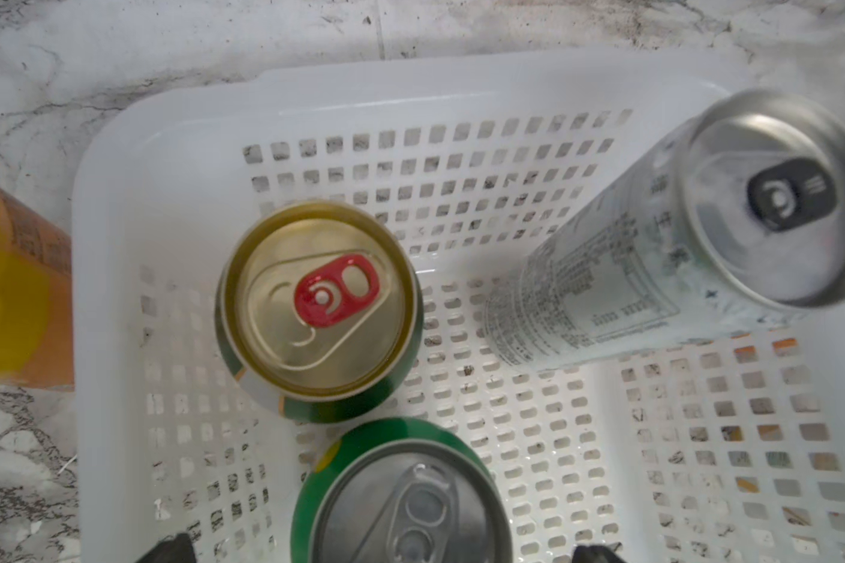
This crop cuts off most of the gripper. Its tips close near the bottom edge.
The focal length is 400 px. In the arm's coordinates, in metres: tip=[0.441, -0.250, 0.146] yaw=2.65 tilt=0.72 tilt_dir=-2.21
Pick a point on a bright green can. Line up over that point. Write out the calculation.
Bright green can: at (400, 530)
Spot straight below the gripper: (375, 550)
Gap right in the picture ≈ 0.006 m
Gap up in the picture ≈ 0.004 m
Picture right, in the arm's axes = (cos(yaw), sin(yaw)) = (cos(2.65), sin(2.65)) = (-0.882, 0.472)
Picture up, in the arm's axes = (-sin(yaw), cos(yaw)) = (-0.472, -0.882)
Move = gap right * picture right + gap up * picture up = 0.006 * (-0.882, 0.472) + 0.004 * (-0.472, -0.882) = (-0.007, -0.001) m
Goal = tip + move = (0.441, -0.250) + (-0.007, -0.001) = (0.434, -0.251) m
Length of the move = sqrt((-0.007)^2 + (-0.001)^2) = 0.007 m
Lined up before the move (within 0.02 m)? 0.007 < 0.02, so yes
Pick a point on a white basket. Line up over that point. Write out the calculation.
White basket: at (728, 457)
Spot straight below the gripper: (375, 550)
Gap right in the picture ≈ 0.168 m
Gap up in the picture ≈ 0.017 m
Picture right, in the arm's axes = (cos(yaw), sin(yaw)) = (cos(2.65), sin(2.65)) = (-0.882, 0.472)
Picture up, in the arm's axes = (-sin(yaw), cos(yaw)) = (-0.472, -0.882)
Move = gap right * picture right + gap up * picture up = 0.168 * (-0.882, 0.472) + 0.017 * (-0.472, -0.882) = (-0.156, 0.064) m
Goal = tip + move = (0.441, -0.250) + (-0.156, 0.064) = (0.285, -0.186) m
Length of the move = sqrt((-0.156)^2 + 0.064^2) = 0.169 m
Lined up before the move (within 0.02 m)? 0.169 >= 0.02, so no
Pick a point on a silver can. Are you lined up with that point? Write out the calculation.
Silver can: at (736, 235)
Spot straight below the gripper: (375, 550)
Gap right in the picture ≈ 0.082 m
Gap up in the picture ≈ 0.070 m
Picture right, in the arm's axes = (cos(yaw), sin(yaw)) = (cos(2.65), sin(2.65)) = (-0.882, 0.472)
Picture up, in the arm's axes = (-sin(yaw), cos(yaw)) = (-0.472, -0.882)
Move = gap right * picture right + gap up * picture up = 0.082 * (-0.882, 0.472) + 0.070 * (-0.472, -0.882) = (-0.105, -0.023) m
Goal = tip + move = (0.441, -0.250) + (-0.105, -0.023) = (0.336, -0.273) m
Length of the move = sqrt((-0.105)^2 + (-0.023)^2) = 0.107 m
Lined up (within 0.02 m)? 0.107 >= 0.02, so no
